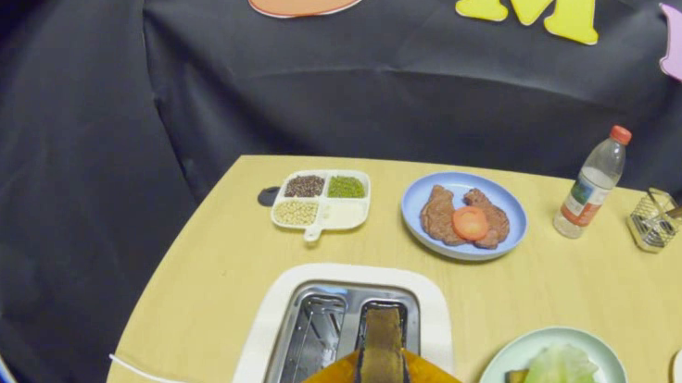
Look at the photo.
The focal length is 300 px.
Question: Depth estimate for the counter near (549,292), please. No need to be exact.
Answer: 0.32 m.

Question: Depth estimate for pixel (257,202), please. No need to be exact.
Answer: 0.52 m.

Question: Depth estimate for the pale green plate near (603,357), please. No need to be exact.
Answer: 0.19 m.

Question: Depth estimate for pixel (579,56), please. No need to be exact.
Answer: 0.46 m.

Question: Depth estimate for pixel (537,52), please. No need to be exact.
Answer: 0.49 m.

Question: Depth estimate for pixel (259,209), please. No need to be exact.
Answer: 0.50 m.

